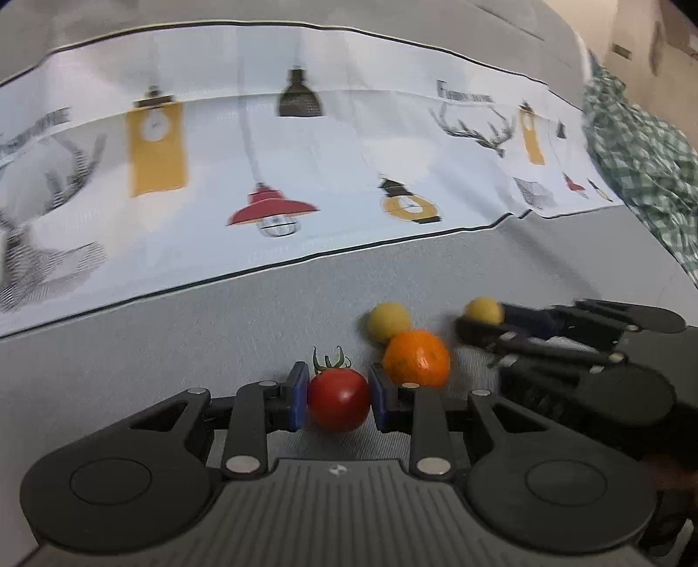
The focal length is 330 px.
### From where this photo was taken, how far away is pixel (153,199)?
25.7 centimeters.

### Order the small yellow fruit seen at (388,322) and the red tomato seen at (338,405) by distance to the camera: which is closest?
The red tomato.

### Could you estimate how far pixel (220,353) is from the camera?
17.9 centimeters.

